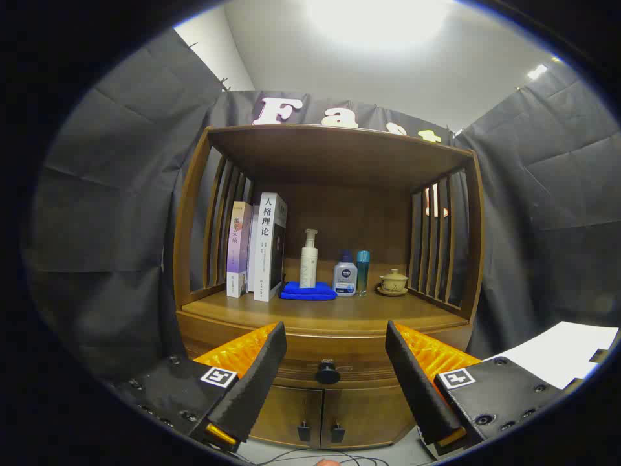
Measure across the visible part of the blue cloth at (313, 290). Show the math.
Real size ~ 12.4 cm
Edge pixels: (282, 290), (334, 291)
Size in pixels = sqrt((334 - 282)**2 + (291 - 290)**2) = 52 px
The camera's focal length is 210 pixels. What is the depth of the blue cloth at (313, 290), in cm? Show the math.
Depth = focal length * real size / size in pixels = 210 * 12.4 / 52 = 50.1 cm
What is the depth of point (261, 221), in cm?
43.2
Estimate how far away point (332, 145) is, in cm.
38.5
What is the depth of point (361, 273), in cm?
56.5
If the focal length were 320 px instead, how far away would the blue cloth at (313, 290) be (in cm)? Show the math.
Depth = focal length * real size / size in pixels = 320 * 12.4 / 52 = 76.3 cm
